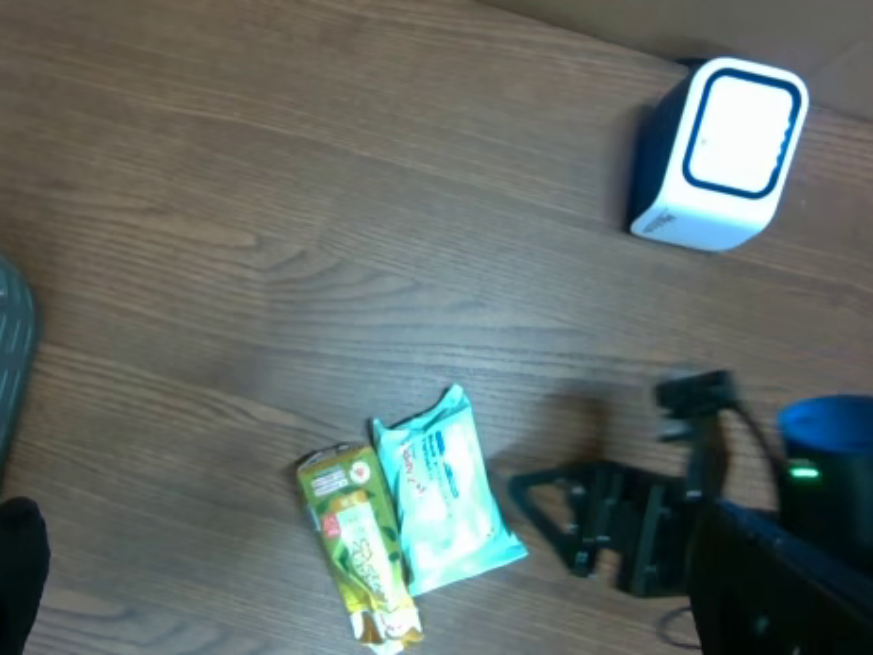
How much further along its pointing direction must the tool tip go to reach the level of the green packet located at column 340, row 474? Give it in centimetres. About 25.5 centimetres along the axis.
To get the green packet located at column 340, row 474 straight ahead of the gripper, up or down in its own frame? Move the gripper down.
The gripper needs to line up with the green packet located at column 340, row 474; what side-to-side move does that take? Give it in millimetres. Probably 12 millimetres left.
